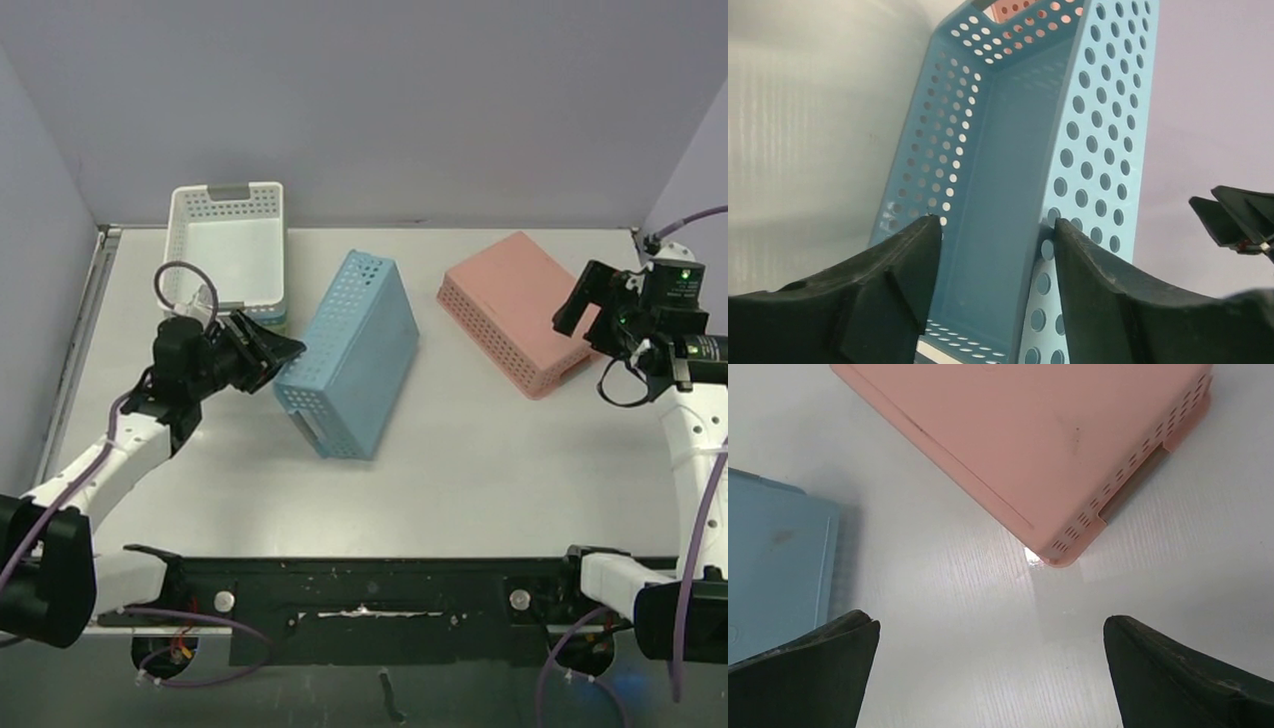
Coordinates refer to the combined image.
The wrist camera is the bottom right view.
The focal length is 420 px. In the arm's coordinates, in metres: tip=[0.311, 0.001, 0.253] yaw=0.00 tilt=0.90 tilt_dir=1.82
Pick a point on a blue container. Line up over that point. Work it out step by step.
Blue container: pixel (739, 557)
Spot straight below the gripper: (1074, 591)
Gap right in the image ≈ -0.254 m
Gap up in the image ≈ 0.029 m
Image right, in the arm's axes = (cos(yaw), sin(yaw)) = (cos(0.00), sin(0.00)) = (1.000, 0.000)
Image up, in the arm's axes = (-sin(yaw), cos(yaw)) = (0.000, 1.000)
Move = gap right · image right + gap up · image up = -0.254 · (1.000, 0.000) + 0.029 · (0.000, 1.000) = (-0.254, 0.029) m
Goal = tip + move = (0.311, 0.001) + (-0.254, 0.029) = (0.057, 0.030) m
Length of the move = √((-0.254)² + 0.029²) = 0.256 m
Lined up already (within 0.02 m)? 0.256 ≥ 0.02, so no
